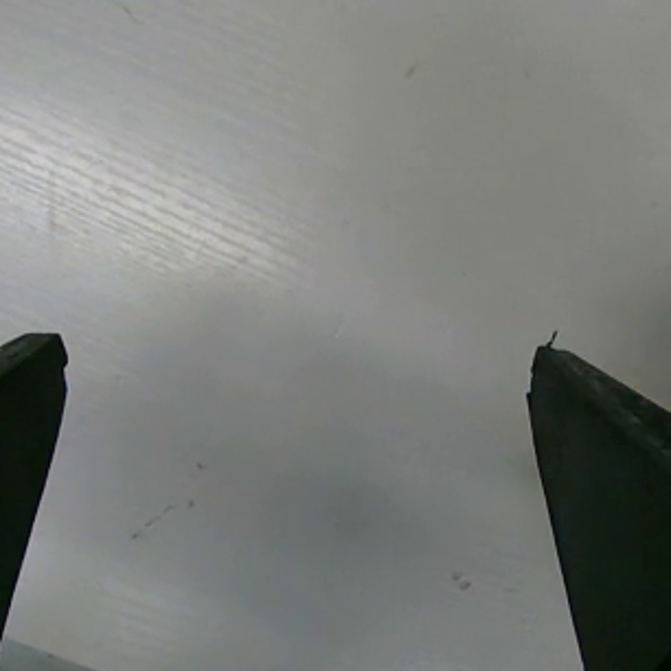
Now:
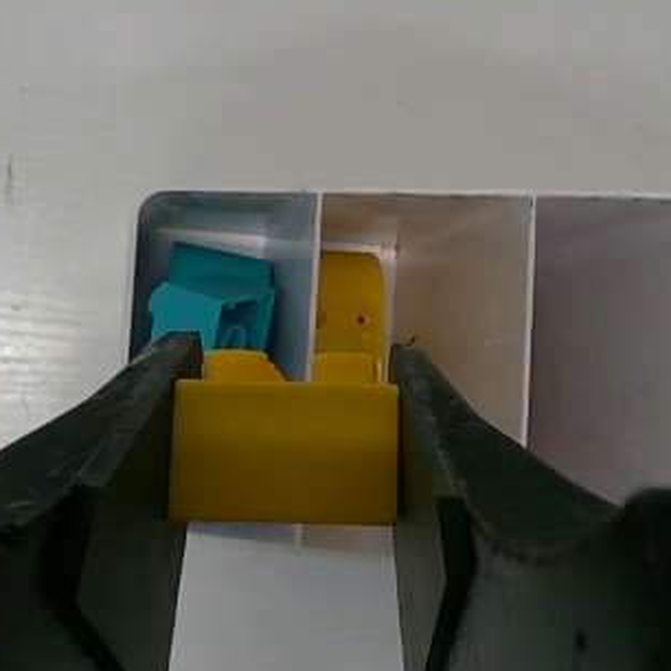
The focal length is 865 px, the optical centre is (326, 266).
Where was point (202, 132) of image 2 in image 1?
out of view
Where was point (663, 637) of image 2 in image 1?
on the gripper
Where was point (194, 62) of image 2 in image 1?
out of view
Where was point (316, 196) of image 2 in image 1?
out of view
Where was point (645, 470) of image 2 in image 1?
out of view
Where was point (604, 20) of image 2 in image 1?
out of view
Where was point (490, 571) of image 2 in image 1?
on the gripper
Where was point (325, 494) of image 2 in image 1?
out of view
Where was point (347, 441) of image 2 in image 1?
out of view
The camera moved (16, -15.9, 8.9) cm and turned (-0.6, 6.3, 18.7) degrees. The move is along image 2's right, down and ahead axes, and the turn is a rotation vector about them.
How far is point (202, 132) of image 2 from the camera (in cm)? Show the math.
In image 1: out of view, so can't triangulate
Estimated depth ≈ 31.2 cm
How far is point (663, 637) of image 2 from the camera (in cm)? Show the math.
In image 1: it moves with the camera, so can't triangulate
Estimated depth ≈ 3.8 cm
